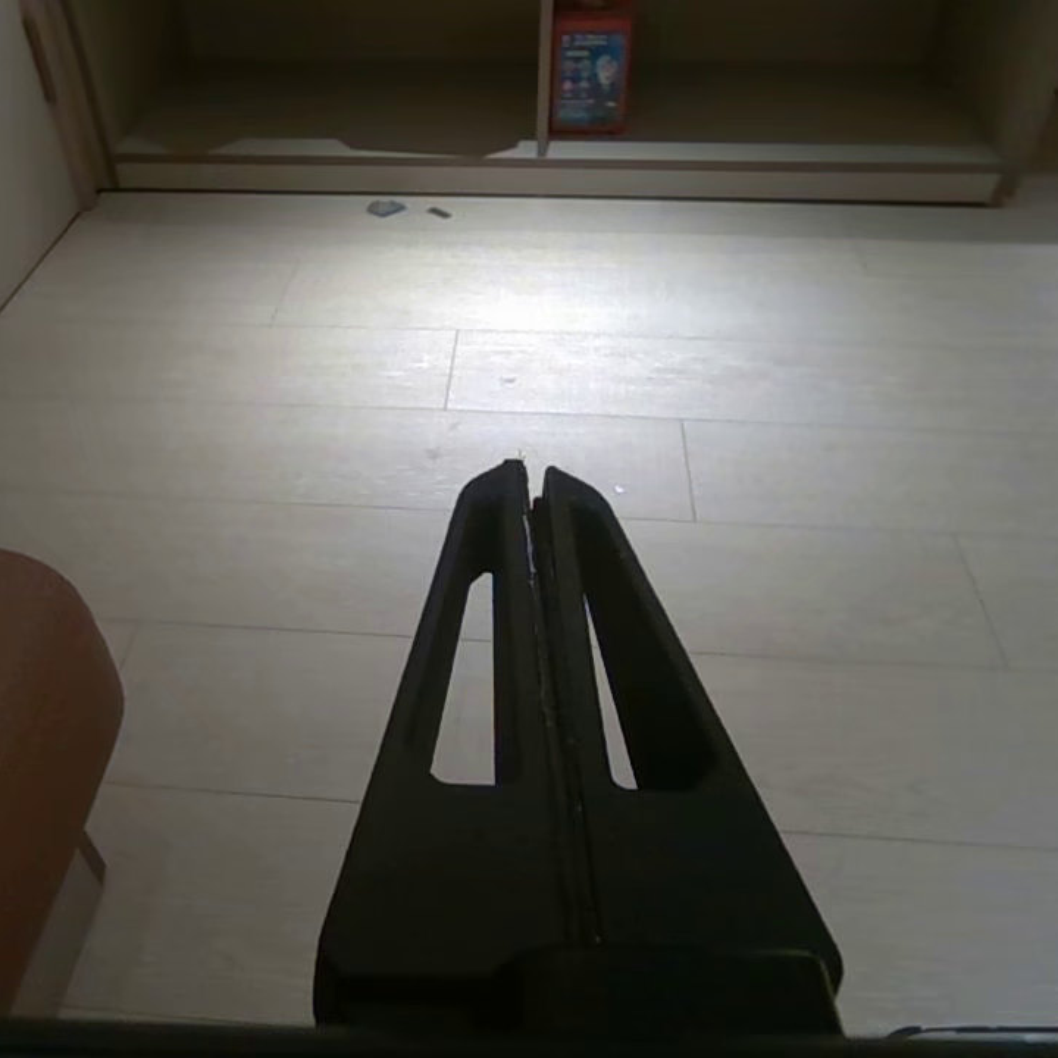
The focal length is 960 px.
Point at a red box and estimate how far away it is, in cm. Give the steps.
Location: (591, 56)
Edges: (553, 64), (628, 69)
Size in the image = √((628 - 553)² + (69 - 64)²) = 75 px
Actual size ≈ 13.0 cm
Distance = focal length × actual size / size in the image = 960 × 13.0 / 75 = 166.4 cm
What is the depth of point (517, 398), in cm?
129.2
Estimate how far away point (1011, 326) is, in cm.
138.5
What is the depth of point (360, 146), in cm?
172.4
